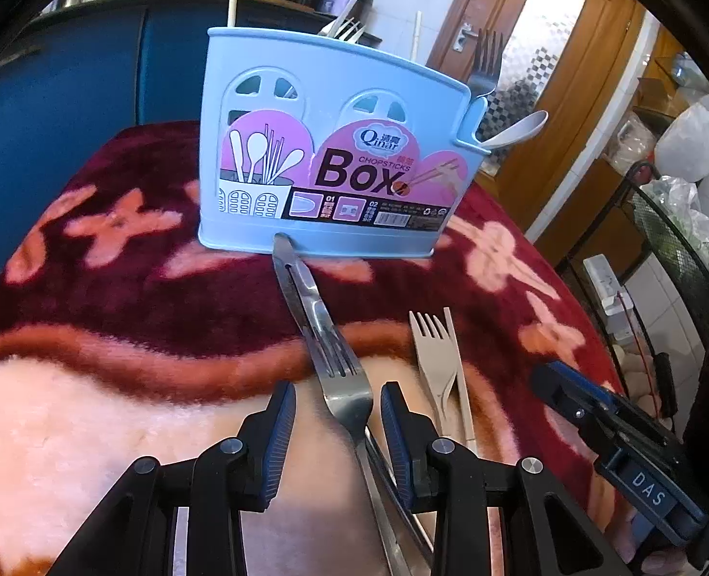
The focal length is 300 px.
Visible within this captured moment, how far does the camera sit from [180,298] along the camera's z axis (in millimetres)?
141

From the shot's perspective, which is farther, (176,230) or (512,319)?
(512,319)

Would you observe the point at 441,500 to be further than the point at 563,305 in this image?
No

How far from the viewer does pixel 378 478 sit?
0.107 m

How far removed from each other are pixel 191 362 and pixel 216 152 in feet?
0.364

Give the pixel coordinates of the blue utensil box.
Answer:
(331,140)

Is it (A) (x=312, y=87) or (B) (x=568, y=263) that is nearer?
(A) (x=312, y=87)

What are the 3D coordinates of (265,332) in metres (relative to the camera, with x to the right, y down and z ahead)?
(-0.045, 0.022, 0.144)

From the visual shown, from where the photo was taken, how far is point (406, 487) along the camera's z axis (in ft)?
0.210

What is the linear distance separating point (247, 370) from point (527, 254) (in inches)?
13.29

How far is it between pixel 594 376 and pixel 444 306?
18.0cm

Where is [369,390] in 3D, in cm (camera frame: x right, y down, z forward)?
(0.7, 4.5, 12.6)

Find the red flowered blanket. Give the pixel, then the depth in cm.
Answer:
[106, 279], 13.2 cm

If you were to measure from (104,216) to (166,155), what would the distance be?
0.391 feet

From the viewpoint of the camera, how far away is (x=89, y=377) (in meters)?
0.091

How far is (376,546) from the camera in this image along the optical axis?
87 millimetres

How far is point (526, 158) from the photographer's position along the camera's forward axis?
4.047 feet

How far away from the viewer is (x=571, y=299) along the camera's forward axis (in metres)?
0.290

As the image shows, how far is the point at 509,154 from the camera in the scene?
1263 mm
